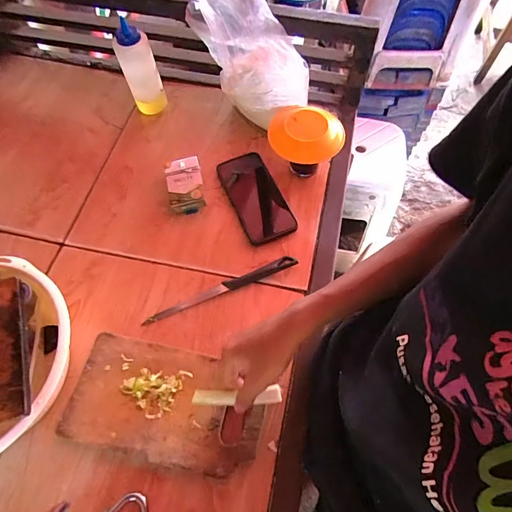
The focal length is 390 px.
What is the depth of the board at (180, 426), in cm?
50.7
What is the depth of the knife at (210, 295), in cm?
58.8
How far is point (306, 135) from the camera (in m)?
0.617
